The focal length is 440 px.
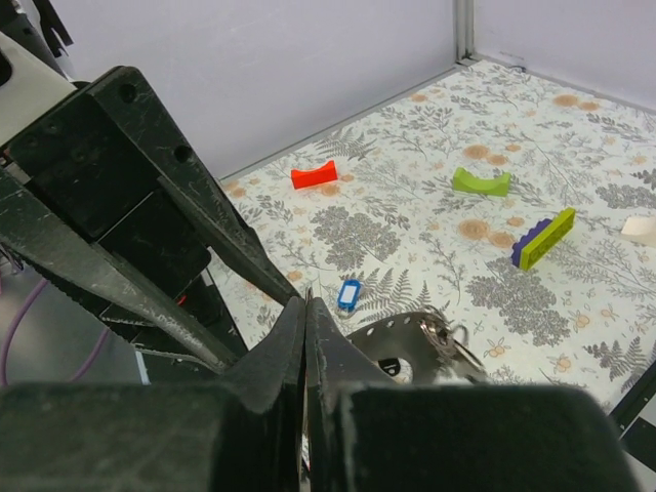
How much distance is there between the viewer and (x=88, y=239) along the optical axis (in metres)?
0.18

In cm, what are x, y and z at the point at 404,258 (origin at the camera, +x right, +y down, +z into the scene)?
(10.0, 1.7, 59.2)

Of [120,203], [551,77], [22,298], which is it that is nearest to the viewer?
[120,203]

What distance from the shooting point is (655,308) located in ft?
1.54

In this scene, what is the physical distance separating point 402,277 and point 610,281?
23.0 centimetres

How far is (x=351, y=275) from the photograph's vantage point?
23.21 inches

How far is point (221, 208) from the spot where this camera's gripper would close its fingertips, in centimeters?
5.9

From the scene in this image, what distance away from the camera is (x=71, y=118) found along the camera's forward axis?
169mm

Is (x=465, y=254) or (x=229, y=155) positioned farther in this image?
(x=229, y=155)

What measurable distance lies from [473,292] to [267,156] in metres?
0.57

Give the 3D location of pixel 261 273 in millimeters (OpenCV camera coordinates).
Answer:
(-26, 11, 173)

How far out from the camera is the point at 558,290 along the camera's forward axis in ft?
1.67

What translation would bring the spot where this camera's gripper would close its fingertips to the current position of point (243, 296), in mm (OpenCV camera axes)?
(-109, 50, 454)

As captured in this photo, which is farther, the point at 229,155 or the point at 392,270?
the point at 229,155

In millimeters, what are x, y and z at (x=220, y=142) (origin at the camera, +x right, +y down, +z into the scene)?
(-214, -205, 875)

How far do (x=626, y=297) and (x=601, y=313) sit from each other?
3.6 cm

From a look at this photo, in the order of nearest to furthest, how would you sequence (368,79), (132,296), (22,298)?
1. (132,296)
2. (22,298)
3. (368,79)

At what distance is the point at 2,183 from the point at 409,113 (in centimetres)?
78.5

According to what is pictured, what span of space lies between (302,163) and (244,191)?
0.12 meters

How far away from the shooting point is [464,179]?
0.66m

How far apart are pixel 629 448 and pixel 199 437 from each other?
44.6 centimetres

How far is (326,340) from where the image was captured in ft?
0.33

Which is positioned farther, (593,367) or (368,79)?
(368,79)

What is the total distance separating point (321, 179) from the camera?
2.448ft

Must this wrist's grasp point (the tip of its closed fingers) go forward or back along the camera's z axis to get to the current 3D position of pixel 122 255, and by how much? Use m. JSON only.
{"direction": "forward", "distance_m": 0.041}

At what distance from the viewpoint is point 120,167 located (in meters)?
0.18

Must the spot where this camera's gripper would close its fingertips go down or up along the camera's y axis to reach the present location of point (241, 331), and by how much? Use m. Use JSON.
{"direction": "down", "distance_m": 0.089}
